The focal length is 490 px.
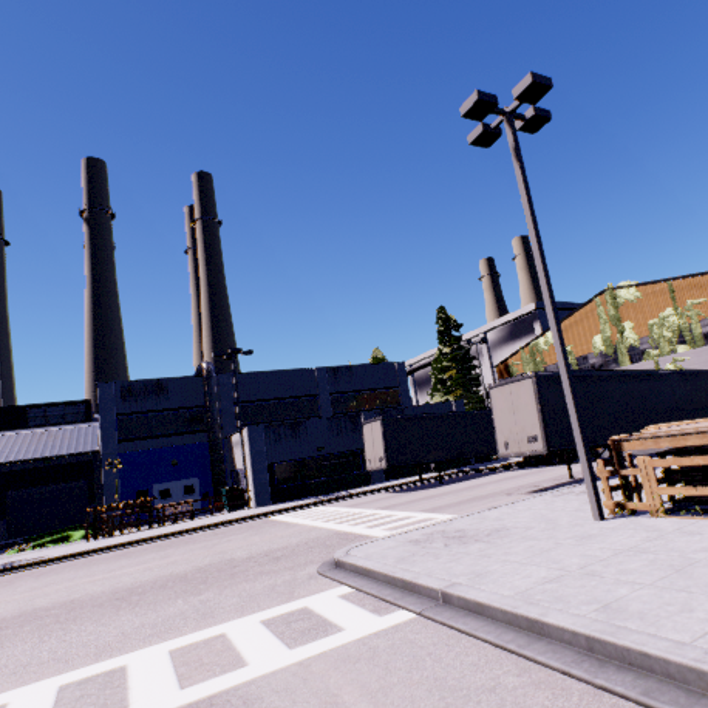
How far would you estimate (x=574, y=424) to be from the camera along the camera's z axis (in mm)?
10406

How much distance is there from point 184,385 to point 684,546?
36.5 meters

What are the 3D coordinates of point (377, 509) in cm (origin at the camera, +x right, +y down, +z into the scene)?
(113, 672, 2132)

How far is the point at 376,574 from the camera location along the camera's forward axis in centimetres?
945

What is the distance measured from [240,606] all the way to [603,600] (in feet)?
22.5

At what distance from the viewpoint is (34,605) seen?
1406 cm

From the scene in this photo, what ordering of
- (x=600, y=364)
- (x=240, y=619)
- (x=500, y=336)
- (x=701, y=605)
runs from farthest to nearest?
(x=500, y=336) → (x=600, y=364) → (x=240, y=619) → (x=701, y=605)

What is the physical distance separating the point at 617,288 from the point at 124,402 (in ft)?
113

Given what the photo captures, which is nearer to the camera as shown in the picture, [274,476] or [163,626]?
[163,626]

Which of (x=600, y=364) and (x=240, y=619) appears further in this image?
(x=600, y=364)

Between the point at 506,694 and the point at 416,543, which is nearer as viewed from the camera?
the point at 506,694

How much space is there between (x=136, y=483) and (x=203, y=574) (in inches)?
985

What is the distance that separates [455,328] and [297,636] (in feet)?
126

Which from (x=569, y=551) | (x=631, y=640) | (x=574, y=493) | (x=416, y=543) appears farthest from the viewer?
(x=574, y=493)

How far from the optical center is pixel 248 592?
1081cm

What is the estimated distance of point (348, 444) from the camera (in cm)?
3445

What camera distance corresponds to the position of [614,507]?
33.2 ft

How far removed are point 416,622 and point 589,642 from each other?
9.07 ft

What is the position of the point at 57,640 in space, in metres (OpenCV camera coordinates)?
(-5.51, 5.42, 9.96)

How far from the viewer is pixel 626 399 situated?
18.4 m

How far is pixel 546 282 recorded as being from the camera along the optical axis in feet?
36.0

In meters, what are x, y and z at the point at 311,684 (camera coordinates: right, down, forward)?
(-0.46, 3.82, 5.79)

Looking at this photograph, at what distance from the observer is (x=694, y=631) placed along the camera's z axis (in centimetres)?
450
